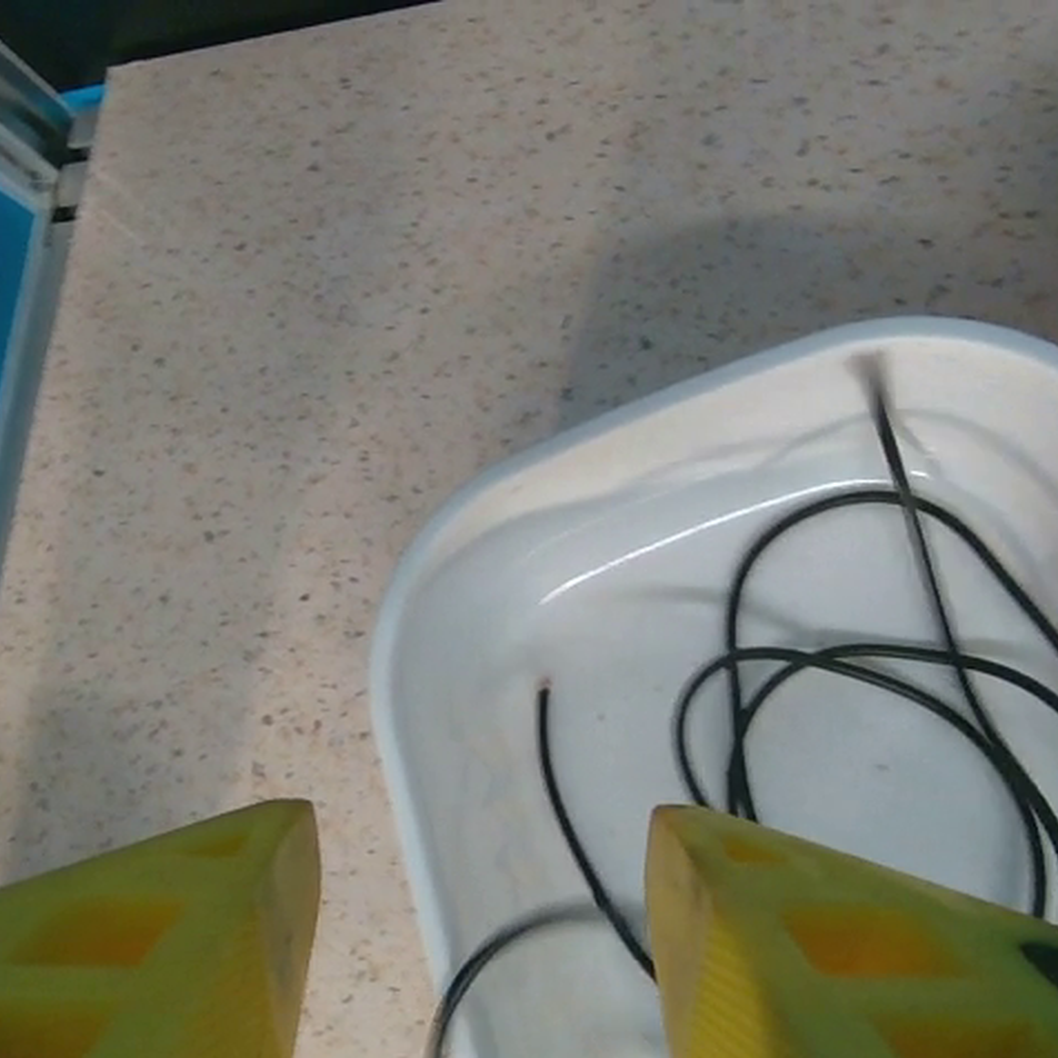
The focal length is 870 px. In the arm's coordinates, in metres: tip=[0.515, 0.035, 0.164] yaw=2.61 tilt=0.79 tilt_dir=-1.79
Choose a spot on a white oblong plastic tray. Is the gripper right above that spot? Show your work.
White oblong plastic tray: pixel (574, 567)
Spot straight below the gripper: (649, 807)
Error right in the picture: about -0.015 m
Error up in the picture: about 0.062 m
Picture right, in the arm's axes = (cos(yaw), sin(yaw)) = (cos(2.61), sin(2.61)) = (-0.862, 0.507)
Picture up, in the arm's axes = (-sin(yaw), cos(yaw)) = (-0.507, -0.862)
Move = error right * picture right + error up * picture up = -0.015 * (-0.862, 0.507) + 0.062 * (-0.507, -0.862) = (-0.019, -0.061) m
New position = tip + move = (0.515, 0.035) + (-0.019, -0.061) = (0.496, -0.026) m
Length of the move = sqrt((-0.019)^2 + (-0.061)^2) = 0.064 m
Lined up (within 0.02 m)? 0.064 >= 0.02, so no
